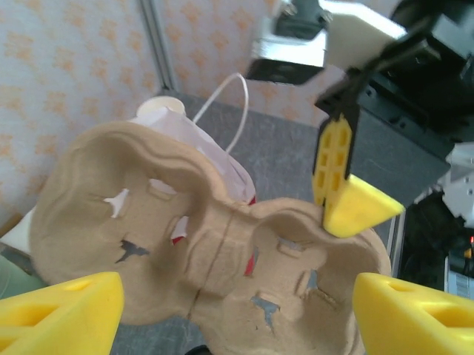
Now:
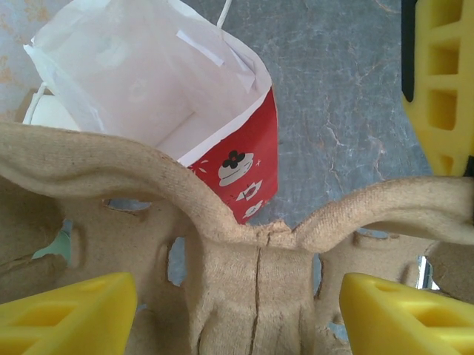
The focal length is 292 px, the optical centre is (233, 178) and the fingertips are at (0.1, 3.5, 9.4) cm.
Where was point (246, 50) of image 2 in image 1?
[242, 169]
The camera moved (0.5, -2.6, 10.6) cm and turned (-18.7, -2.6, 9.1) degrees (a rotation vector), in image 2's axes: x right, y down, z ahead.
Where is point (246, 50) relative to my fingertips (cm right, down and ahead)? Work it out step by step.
Match in image 1: (242, 169)
Lens distortion: small, but the point shifts too little to triangulate reliably
Depth ≈ 22.6 cm
Right of the camera = (x - centre x) × depth / focal length = (246 - 233) × 22.6 / 292 = 1.0 cm
Down from the camera = (y - centre y) × depth / focal length = (50 - 178) × 22.6 / 292 = -9.9 cm
From the fingertips = (right, down, depth) - fingertips = (1.0, -9.9, 22.6) - (0.1, 3.5, 9.4) = (0.9, -13.4, 13.2) cm
Between the fingers? no
